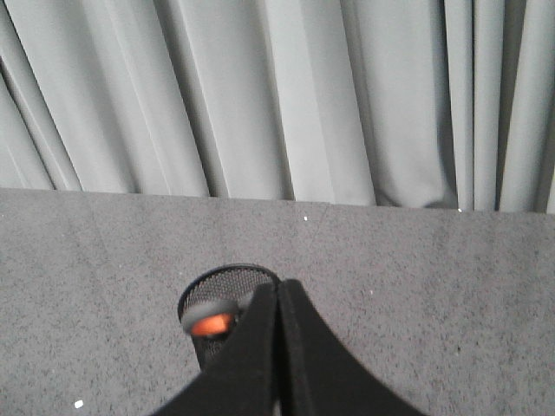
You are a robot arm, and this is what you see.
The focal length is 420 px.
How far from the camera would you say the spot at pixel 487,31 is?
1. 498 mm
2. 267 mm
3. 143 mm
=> 1.
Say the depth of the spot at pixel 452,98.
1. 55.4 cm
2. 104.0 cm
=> 1.
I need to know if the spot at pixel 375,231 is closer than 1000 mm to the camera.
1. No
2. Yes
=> 2.
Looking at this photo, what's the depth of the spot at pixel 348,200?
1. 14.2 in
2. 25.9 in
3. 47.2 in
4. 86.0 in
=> 2.
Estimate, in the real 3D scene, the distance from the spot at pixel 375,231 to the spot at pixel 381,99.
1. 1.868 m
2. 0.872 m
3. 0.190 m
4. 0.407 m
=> 3.
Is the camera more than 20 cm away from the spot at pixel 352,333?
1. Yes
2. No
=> 1.
